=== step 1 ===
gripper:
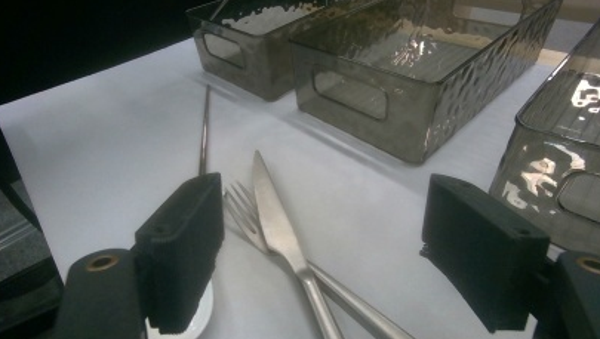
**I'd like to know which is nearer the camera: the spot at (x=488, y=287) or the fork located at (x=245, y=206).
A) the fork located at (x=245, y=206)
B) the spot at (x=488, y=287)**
B) the spot at (x=488, y=287)

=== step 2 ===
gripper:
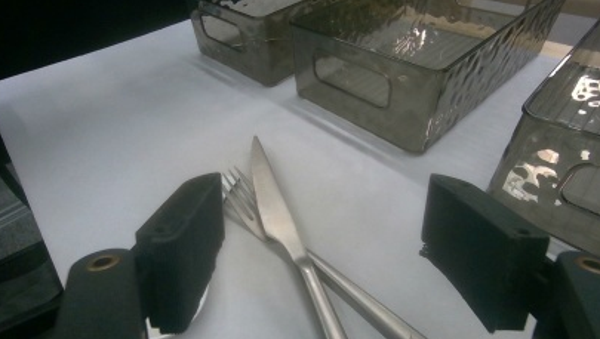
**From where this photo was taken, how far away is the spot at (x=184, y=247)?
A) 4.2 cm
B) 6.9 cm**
B) 6.9 cm

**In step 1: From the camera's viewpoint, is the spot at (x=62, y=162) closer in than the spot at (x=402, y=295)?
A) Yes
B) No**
B) No

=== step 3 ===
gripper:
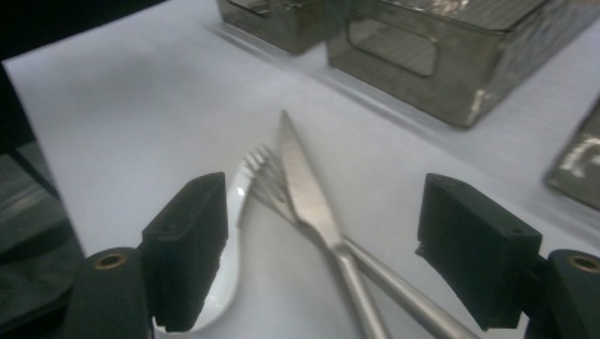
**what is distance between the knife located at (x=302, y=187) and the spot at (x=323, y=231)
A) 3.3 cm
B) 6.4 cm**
A) 3.3 cm

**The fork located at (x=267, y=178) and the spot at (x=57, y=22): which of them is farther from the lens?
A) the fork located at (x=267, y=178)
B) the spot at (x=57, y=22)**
B) the spot at (x=57, y=22)

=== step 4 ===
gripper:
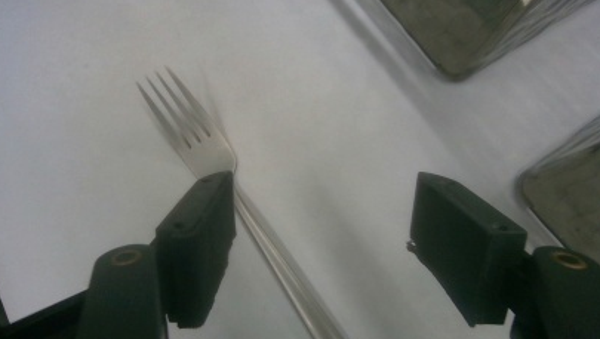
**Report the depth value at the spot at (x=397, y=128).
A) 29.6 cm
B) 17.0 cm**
B) 17.0 cm

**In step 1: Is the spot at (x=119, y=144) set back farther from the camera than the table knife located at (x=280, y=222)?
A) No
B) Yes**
B) Yes

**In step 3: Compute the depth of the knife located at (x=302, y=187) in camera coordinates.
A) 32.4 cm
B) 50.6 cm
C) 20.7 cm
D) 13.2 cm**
C) 20.7 cm

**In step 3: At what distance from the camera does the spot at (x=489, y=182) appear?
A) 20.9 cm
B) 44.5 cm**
A) 20.9 cm

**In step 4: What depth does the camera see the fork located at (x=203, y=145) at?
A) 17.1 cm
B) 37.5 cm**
A) 17.1 cm

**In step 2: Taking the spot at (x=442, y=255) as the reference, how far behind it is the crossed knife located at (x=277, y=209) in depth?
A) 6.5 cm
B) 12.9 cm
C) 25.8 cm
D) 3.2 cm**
B) 12.9 cm

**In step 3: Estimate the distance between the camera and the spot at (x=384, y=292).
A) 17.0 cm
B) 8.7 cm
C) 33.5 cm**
A) 17.0 cm

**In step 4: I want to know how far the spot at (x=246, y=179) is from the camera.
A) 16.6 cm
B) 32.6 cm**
A) 16.6 cm

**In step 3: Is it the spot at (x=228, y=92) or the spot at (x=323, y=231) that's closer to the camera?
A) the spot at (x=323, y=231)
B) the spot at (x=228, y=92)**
A) the spot at (x=323, y=231)

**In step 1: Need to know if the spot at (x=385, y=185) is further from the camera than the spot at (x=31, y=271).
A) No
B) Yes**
A) No

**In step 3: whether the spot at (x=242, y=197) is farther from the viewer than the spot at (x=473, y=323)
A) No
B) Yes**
B) Yes

